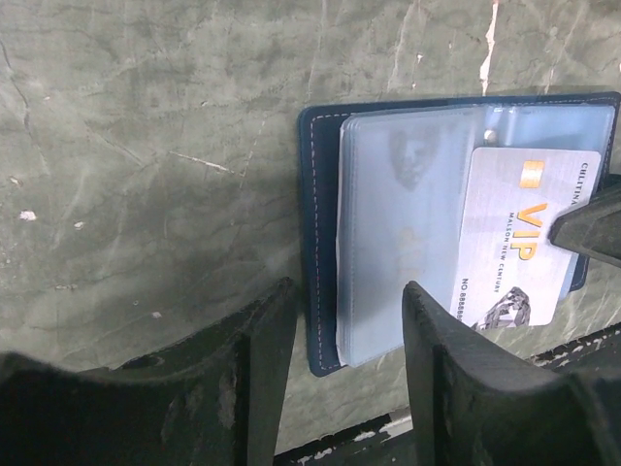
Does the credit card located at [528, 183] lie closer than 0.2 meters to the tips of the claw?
Yes
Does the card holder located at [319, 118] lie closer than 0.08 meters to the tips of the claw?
Yes
